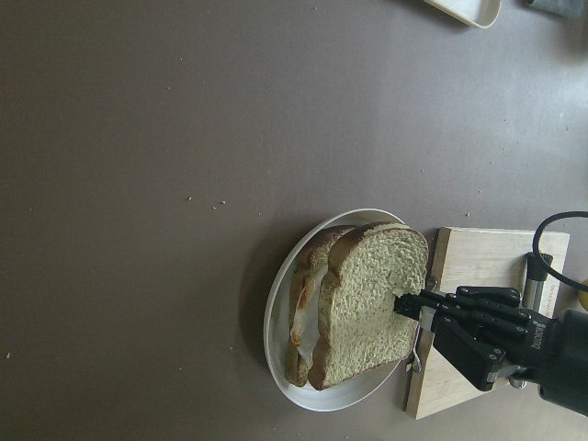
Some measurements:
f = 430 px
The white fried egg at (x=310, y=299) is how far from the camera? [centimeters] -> About 36.7cm.
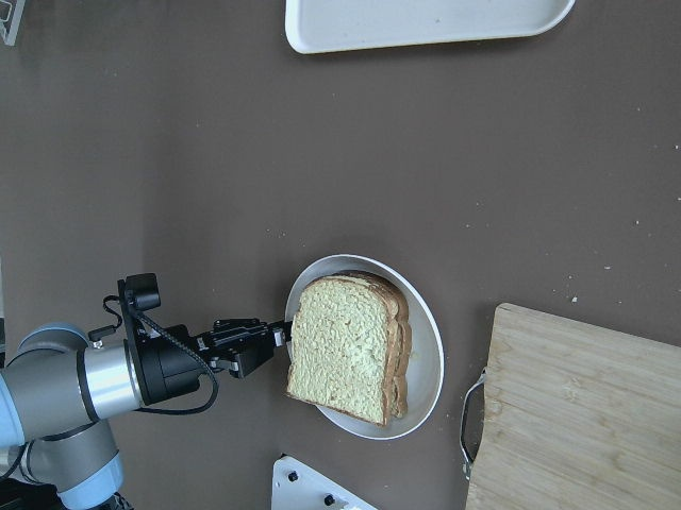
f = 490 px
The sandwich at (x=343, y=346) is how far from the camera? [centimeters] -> About 50.1cm.
